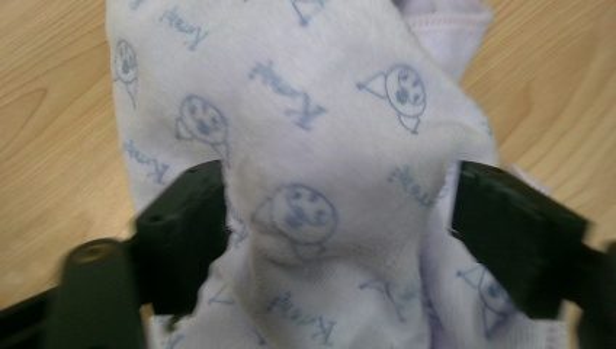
does the cloth at (327, 109) exceed 0.05 m in distance from the camera
Yep
How long would a straight line from the cloth at (327, 109) to the point at (353, 38) be?
About 0.027 m
Depth reading at the point at (353, 38)?
About 0.102 m
Where along the depth axis is the point at (26, 141), counting from the camera?
About 0.153 m
Depth to the point at (445, 54), please.
About 0.140 m
Say whether the point at (266, 130) sits closer to the lens than the point at (532, 76) does.
Yep
From where this photo was taken, how far away is the point at (163, 16)?
About 0.115 m
At what distance from the camera does the point at (15, 105) appear?
About 0.153 m
